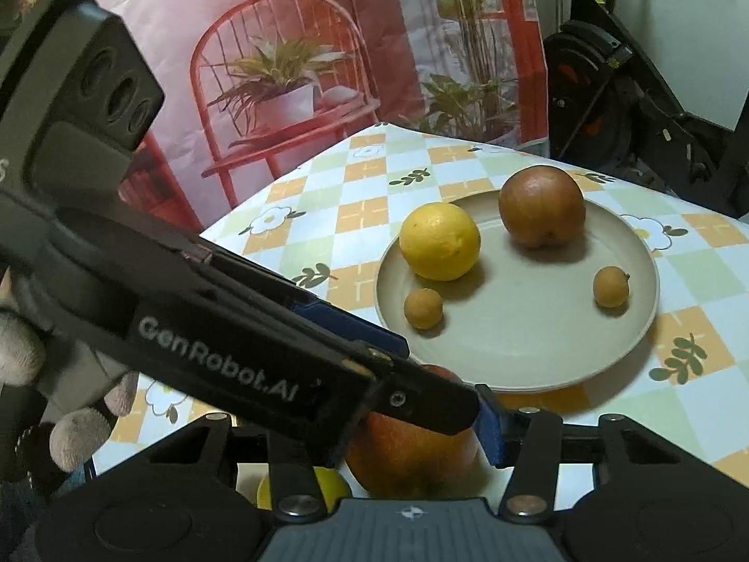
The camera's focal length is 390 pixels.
The width of the yellow lemon near <439, 238> is 2.1 inches.
The direct distance between the beige plate near <522, 325> and the exercise bike near <617, 122> works out to 37.5 inches.
The camera depth at the beige plate is 9.5 inches.
The yellow lemon near <439, 238> has a depth from the camera of 9.7 inches.
The image puts the brown round fruit near <542, 210> at a depth of 9.8 inches.
